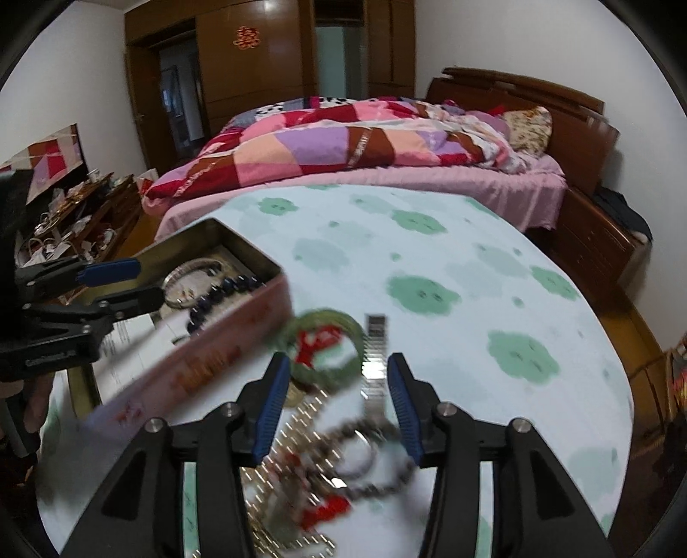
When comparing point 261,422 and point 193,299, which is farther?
point 193,299

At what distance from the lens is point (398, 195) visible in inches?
13.77

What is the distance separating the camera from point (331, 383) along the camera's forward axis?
0.539 ft

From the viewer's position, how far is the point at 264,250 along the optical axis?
0.927 feet

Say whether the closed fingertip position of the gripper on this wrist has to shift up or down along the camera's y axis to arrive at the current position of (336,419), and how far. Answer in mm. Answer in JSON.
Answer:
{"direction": "down", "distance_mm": 44}

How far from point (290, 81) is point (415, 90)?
1.581 meters

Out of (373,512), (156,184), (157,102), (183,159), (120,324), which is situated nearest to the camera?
(373,512)

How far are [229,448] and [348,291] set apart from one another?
184 millimetres

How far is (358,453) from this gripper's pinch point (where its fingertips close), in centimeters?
6.1

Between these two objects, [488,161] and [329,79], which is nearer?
[488,161]

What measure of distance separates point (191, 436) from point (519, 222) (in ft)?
4.512

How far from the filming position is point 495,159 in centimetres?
90.2

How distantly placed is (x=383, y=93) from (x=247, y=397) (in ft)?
11.507

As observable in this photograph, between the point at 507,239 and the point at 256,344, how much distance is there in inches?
11.97

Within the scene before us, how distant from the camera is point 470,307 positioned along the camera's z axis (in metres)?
0.208

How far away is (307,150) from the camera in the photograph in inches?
30.73

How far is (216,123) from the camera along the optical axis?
2394 millimetres

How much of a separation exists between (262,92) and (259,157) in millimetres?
2457

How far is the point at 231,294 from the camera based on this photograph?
9.18 inches

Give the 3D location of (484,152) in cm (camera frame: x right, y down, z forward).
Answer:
(66.0, -62.5, 90.5)

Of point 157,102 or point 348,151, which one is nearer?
point 348,151

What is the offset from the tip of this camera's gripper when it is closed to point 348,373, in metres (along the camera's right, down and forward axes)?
(0.008, 0.017, 0.040)

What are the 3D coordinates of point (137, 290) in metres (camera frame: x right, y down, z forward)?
(-0.124, -0.001, 0.131)

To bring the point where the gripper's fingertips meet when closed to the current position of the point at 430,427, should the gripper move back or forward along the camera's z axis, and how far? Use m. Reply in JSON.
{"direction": "back", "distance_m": 0.059}

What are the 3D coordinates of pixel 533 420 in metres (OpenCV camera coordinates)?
(0.140, 0.089, 0.130)

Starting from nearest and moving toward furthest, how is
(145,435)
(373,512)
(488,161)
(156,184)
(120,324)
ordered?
(145,435) < (373,512) < (120,324) < (156,184) < (488,161)

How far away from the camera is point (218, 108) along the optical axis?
2264 millimetres
